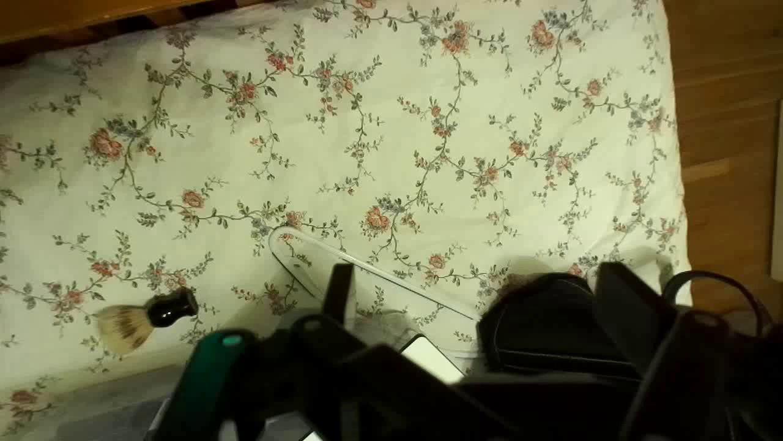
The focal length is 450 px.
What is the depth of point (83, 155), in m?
0.521
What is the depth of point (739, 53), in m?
1.494
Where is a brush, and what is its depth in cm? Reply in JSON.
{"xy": [129, 322], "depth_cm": 58.0}
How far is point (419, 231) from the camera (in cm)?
63.3
